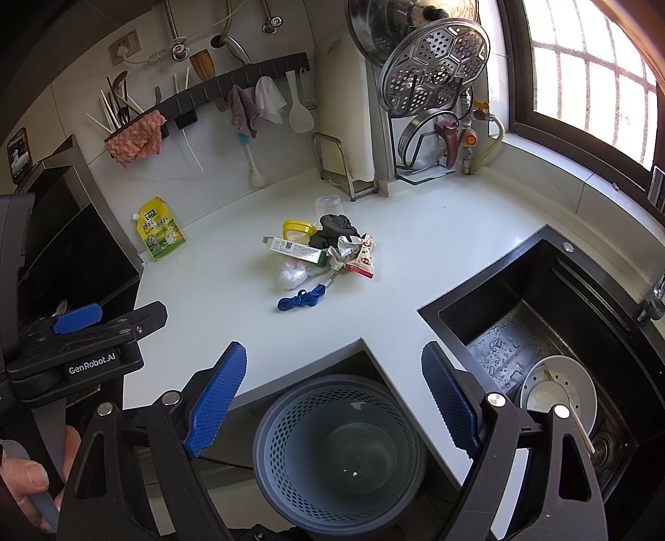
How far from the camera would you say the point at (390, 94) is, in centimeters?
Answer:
40.4 centimeters.
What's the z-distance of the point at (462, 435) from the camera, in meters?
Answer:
0.067 meters.
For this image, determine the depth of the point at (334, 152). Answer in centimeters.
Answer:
61.7 centimeters.
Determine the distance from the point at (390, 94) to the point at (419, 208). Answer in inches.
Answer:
11.0 inches.
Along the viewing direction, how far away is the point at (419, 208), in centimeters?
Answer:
57.2 centimeters.
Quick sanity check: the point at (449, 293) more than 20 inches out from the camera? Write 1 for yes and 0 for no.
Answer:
0
